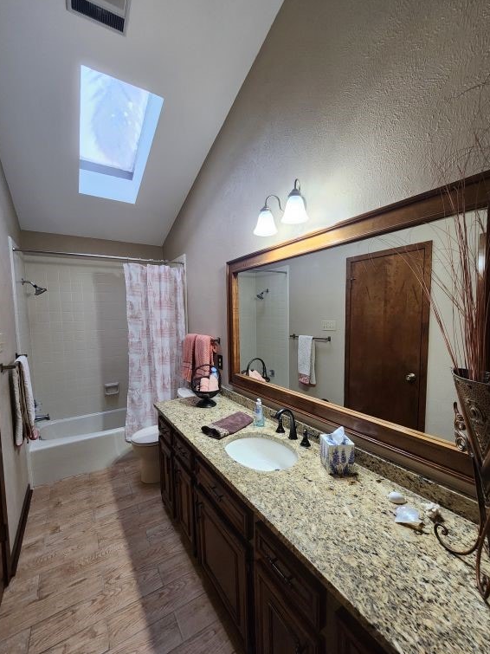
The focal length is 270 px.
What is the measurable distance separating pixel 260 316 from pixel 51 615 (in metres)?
1.89

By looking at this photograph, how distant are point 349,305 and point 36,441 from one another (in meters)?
2.88

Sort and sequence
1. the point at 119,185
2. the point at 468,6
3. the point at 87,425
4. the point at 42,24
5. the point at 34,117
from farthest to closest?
the point at 87,425 > the point at 119,185 > the point at 34,117 > the point at 42,24 > the point at 468,6

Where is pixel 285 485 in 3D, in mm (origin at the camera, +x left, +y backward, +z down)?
(-151, -1002, 596)

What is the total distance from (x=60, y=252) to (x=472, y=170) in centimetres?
309

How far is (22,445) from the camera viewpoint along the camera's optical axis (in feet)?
6.66

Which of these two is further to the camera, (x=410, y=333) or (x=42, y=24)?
(x=42, y=24)

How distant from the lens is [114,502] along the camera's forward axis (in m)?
2.07

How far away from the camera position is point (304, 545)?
74 centimetres

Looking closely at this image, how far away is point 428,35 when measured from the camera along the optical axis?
87 cm

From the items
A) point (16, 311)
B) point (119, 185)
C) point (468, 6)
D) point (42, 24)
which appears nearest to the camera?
point (468, 6)

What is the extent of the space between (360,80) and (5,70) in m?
1.96

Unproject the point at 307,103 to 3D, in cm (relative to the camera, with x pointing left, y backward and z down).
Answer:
(-31, -132, -110)

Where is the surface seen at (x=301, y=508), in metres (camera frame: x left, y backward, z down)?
(-0.19, -0.88, 0.60)

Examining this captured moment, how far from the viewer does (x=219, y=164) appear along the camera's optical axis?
2098 millimetres

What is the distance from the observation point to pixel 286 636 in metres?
0.82

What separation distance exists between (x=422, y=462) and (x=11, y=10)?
9.03 feet

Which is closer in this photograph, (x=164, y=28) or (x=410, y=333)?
(x=410, y=333)

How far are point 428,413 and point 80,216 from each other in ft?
10.5

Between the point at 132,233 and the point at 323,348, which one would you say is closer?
the point at 323,348

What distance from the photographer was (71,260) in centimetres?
297

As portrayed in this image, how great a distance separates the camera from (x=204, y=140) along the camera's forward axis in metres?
2.14

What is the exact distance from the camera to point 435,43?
0.85 metres
